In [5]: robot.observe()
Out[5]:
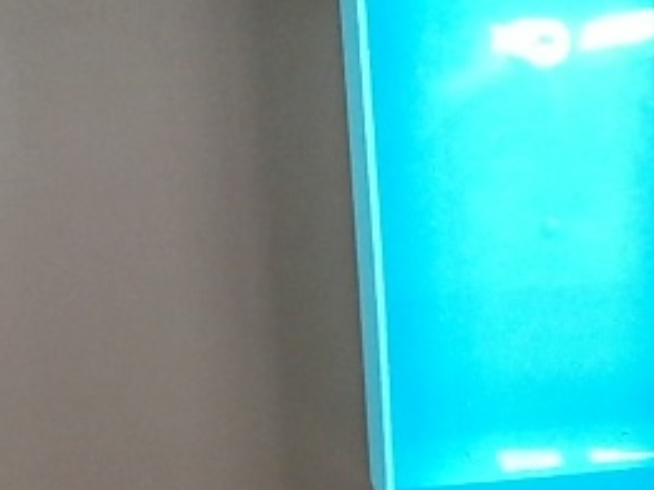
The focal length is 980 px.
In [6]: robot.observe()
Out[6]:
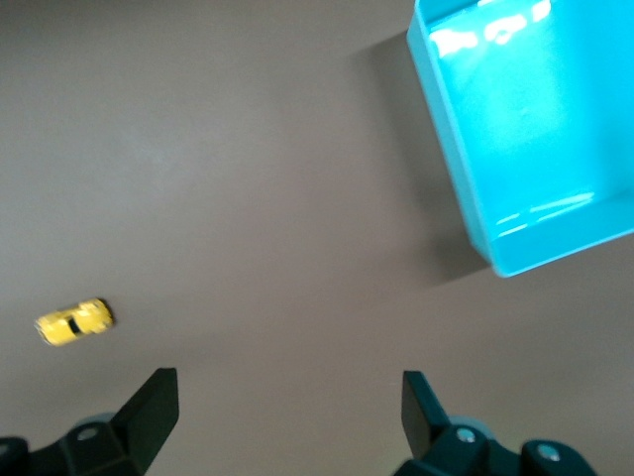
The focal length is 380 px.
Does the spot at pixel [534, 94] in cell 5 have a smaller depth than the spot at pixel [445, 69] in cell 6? No.
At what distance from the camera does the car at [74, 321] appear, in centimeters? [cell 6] 55.2
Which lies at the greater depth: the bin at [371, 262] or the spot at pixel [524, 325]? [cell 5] spot at pixel [524, 325]
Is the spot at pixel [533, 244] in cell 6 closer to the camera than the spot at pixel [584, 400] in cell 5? Yes.
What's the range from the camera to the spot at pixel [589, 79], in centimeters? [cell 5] 59.1
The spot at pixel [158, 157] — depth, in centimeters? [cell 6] 52.0
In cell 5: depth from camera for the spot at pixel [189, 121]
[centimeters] 55.9
